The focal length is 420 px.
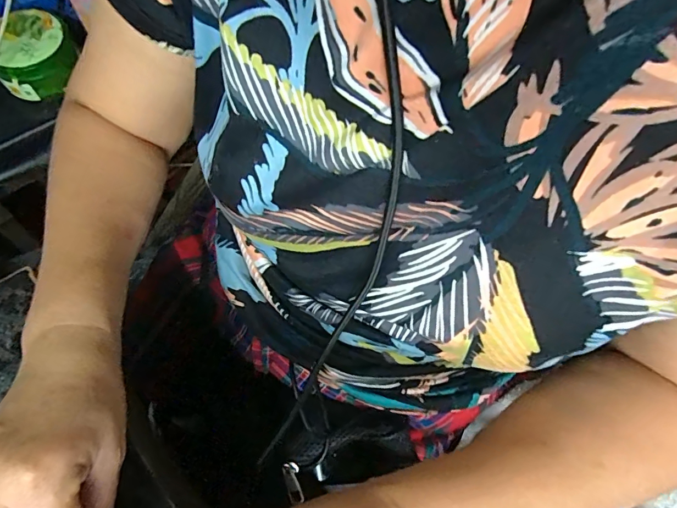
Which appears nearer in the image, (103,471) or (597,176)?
(597,176)

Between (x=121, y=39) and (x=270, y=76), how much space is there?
121 millimetres

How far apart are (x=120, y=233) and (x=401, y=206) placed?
7.73 inches

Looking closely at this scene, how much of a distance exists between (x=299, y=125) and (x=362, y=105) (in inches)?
1.48

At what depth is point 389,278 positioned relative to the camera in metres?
0.250

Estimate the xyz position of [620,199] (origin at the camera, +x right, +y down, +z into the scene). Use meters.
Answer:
(0.105, -0.020, 0.170)

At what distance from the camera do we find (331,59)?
7.43 inches

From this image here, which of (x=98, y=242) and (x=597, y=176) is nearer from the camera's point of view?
(x=597, y=176)

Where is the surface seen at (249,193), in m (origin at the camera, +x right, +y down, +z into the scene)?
(-0.051, -0.034, 0.236)

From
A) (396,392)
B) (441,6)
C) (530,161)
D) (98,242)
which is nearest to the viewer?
(441,6)

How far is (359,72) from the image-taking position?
0.594 feet

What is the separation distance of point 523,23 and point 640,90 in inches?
1.69

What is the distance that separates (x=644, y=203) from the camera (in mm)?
169

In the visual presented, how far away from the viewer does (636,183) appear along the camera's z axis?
0.543 ft

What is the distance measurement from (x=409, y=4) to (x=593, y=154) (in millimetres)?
85

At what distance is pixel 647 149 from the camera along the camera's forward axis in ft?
0.516

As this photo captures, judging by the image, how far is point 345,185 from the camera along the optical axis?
0.702 feet

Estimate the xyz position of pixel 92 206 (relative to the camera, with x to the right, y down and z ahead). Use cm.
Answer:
(-16.7, -3.2, 27.5)

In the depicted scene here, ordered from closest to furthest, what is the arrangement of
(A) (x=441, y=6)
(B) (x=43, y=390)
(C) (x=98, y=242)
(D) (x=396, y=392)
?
(A) (x=441, y=6) < (B) (x=43, y=390) < (C) (x=98, y=242) < (D) (x=396, y=392)

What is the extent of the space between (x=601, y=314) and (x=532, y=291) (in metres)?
0.028

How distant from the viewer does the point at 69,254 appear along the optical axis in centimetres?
25.6

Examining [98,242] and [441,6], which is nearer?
[441,6]

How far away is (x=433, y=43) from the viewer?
16.2 cm
